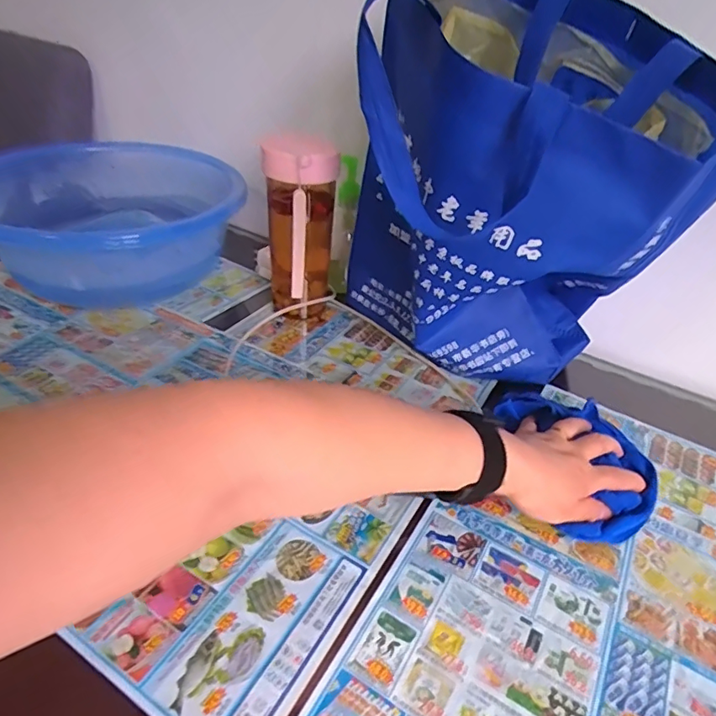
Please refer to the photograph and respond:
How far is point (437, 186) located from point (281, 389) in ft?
0.716

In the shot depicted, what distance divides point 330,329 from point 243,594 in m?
0.337

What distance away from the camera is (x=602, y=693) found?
1.052 feet

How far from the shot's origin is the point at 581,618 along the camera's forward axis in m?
0.358

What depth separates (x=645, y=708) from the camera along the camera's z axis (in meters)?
0.316

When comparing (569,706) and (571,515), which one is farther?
(571,515)

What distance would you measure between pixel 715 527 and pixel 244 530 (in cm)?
38.3

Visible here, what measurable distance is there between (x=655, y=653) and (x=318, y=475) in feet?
0.877

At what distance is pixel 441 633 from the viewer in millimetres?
343

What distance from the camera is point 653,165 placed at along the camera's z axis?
323 mm

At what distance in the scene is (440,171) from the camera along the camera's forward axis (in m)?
0.386

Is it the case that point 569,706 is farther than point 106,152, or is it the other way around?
point 106,152

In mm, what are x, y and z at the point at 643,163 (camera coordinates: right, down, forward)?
(177, -121, 323)

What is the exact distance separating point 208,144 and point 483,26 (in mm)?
804

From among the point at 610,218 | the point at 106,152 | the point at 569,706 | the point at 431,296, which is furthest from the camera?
the point at 106,152

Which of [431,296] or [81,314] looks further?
[81,314]

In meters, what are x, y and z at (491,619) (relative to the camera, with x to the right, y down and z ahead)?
(0.091, 0.178, 0.354)

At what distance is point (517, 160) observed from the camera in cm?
33.7

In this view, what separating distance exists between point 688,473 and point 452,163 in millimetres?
354

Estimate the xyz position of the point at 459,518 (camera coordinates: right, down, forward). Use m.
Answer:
(0.082, 0.129, 0.419)

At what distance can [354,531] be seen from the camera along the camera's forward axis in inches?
15.79

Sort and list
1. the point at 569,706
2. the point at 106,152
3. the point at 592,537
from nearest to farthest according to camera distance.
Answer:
the point at 569,706 → the point at 592,537 → the point at 106,152

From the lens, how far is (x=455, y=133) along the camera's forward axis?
0.365 meters
